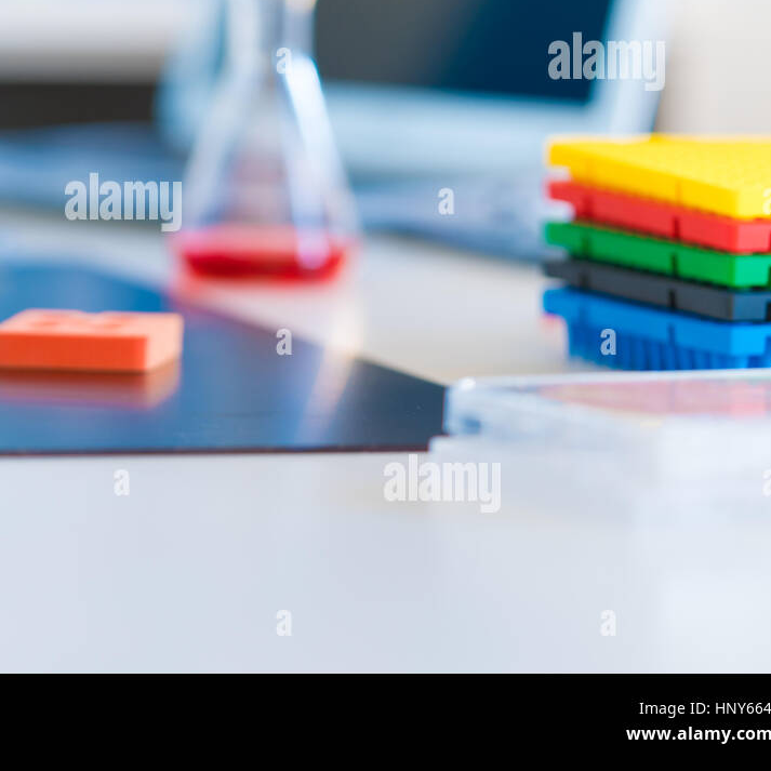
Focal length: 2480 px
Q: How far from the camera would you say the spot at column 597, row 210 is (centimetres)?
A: 78.0 cm
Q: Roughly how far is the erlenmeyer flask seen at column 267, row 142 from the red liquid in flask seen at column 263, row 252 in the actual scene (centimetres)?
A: 4.3 cm
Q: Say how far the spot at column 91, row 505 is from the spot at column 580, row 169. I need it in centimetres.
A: 21.9 cm
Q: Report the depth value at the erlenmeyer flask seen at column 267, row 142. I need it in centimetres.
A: 94.2 cm
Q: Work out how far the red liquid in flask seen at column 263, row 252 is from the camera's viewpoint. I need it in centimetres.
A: 94.8 cm
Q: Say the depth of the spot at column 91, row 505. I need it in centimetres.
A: 66.2 cm
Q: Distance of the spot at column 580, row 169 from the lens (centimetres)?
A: 78.7 cm
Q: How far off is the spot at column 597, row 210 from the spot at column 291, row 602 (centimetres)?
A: 19.4 cm
